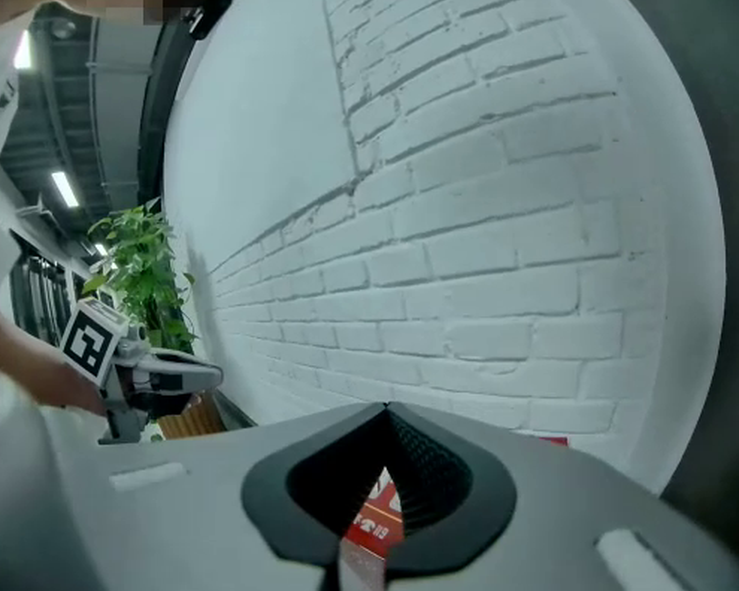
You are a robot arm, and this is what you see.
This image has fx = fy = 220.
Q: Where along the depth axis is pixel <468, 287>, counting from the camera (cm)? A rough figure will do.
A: 29 centimetres.
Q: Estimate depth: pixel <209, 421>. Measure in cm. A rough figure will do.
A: 116 centimetres.
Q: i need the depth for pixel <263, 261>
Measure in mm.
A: 626 millimetres.
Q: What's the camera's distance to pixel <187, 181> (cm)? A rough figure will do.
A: 113 centimetres.
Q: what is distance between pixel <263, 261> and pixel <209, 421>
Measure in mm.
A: 1242 millimetres.
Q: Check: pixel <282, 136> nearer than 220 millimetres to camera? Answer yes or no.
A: No.
